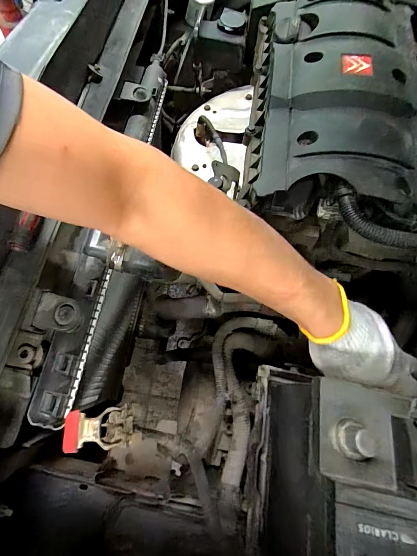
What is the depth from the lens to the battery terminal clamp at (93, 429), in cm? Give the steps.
Edge pixels: (63, 433), (133, 425)
Real size across the view ≈ 5.8 cm
Size in the image = sqrt((133 - 63)^2 + (433 - 425)^2) = 70 px
Focal length ≈ 310 px
Depth = focal length * real size / size in the image = 310 * 5.8 / 70 = 25.7 cm
